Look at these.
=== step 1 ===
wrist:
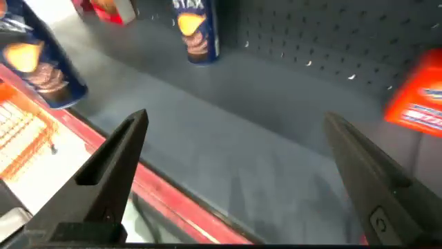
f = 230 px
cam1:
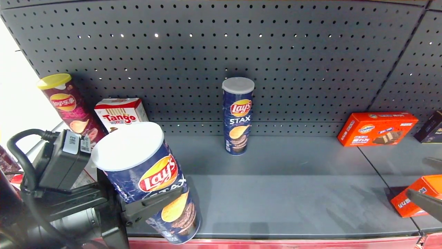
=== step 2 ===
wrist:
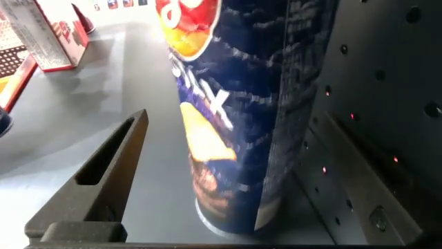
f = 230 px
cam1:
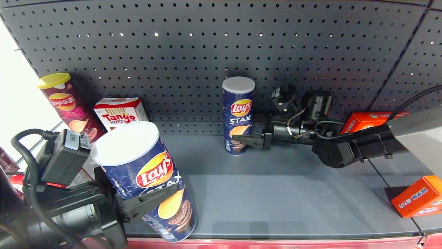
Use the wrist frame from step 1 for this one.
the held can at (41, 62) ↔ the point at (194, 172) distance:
255 millimetres
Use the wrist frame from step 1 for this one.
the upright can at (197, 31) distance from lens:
396 millimetres
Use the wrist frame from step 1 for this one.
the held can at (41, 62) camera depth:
303 millimetres
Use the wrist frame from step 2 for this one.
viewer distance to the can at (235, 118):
84 millimetres
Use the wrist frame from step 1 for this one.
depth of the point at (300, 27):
381 millimetres
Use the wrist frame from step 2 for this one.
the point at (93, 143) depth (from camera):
254 millimetres
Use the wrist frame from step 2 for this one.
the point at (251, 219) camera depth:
139 millimetres
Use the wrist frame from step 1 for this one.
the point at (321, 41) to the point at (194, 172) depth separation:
57 millimetres
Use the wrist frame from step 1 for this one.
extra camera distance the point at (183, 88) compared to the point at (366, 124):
81 millimetres
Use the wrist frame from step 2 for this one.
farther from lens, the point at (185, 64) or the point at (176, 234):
The point at (176, 234)
